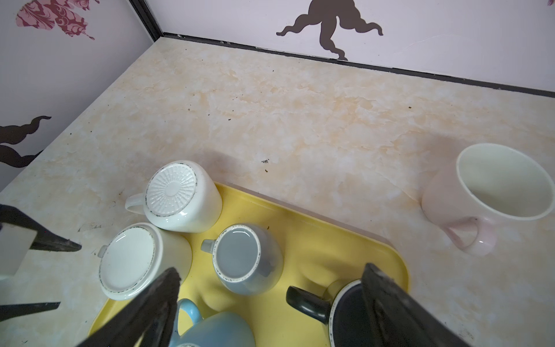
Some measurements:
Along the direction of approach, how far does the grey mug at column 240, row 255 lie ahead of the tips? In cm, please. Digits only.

8.0

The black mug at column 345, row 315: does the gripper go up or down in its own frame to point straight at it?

down

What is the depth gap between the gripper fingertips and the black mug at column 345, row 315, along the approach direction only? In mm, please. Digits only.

36

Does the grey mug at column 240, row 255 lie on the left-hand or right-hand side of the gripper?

left

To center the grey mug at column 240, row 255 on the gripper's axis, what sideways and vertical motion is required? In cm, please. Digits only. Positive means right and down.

(-3.3, 7.8)

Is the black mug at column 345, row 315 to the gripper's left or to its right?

right

